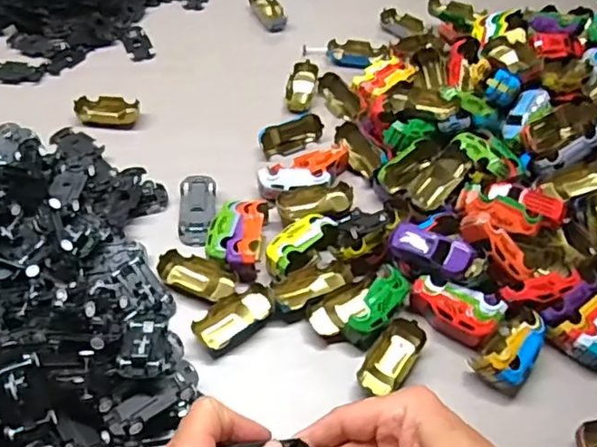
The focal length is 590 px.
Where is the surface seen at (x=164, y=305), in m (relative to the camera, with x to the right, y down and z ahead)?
(-0.103, 0.063, 0.441)

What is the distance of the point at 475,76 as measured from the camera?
58.0 cm

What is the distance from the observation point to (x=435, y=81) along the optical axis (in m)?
0.616

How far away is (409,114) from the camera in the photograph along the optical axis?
0.558 meters

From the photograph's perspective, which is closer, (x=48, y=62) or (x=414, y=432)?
(x=414, y=432)

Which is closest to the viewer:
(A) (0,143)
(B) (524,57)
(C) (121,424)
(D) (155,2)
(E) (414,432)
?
(E) (414,432)

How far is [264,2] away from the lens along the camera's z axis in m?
0.706

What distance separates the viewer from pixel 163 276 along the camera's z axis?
45.2cm

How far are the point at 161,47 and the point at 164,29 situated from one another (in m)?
0.035

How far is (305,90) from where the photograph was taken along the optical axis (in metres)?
0.627

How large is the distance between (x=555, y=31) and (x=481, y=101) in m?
0.138

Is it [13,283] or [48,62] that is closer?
[13,283]

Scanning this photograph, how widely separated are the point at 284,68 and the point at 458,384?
0.375 metres

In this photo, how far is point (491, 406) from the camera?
0.419 metres

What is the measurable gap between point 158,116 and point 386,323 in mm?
311

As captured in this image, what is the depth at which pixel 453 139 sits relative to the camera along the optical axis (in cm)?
54.5

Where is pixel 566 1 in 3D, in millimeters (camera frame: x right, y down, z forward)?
(327, -273, 755)

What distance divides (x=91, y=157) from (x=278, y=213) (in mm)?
170

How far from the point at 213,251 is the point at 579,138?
0.339 meters

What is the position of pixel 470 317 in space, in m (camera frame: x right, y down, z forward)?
(0.121, 0.067, 0.431)

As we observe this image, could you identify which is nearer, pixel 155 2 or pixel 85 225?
pixel 85 225

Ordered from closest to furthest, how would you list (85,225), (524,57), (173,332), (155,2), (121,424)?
(121,424) < (173,332) < (85,225) < (524,57) < (155,2)

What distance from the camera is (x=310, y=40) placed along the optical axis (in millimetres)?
675
